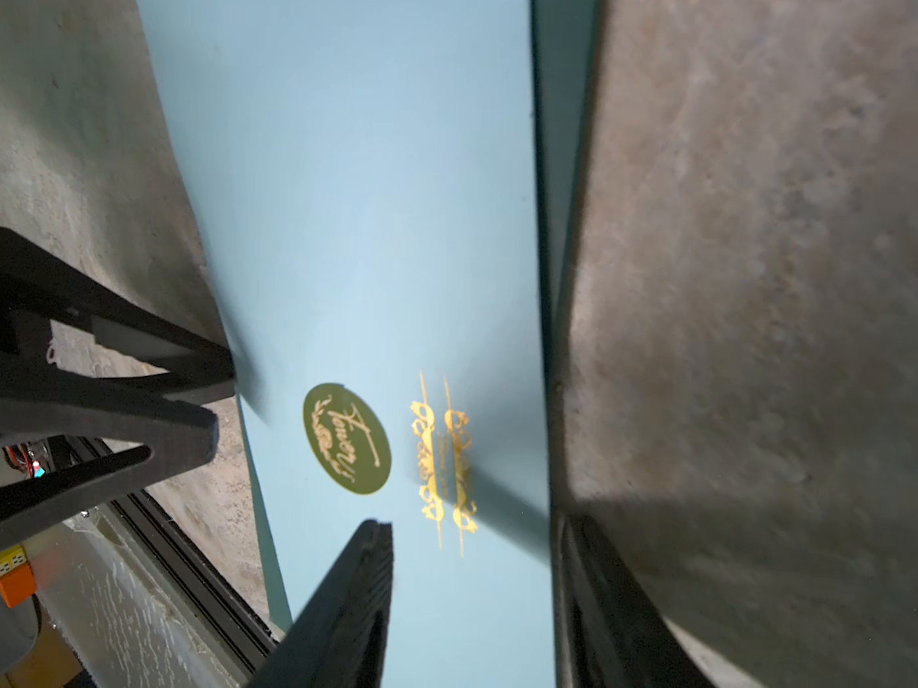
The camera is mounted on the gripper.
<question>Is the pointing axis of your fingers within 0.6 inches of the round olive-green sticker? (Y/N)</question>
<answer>N</answer>
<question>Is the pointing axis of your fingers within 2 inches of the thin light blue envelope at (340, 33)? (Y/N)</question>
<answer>N</answer>
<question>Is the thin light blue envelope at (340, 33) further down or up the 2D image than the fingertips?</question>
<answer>up</answer>
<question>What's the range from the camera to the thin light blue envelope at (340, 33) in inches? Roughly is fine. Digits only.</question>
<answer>3</answer>
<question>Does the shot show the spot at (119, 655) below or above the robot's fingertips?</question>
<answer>below</answer>
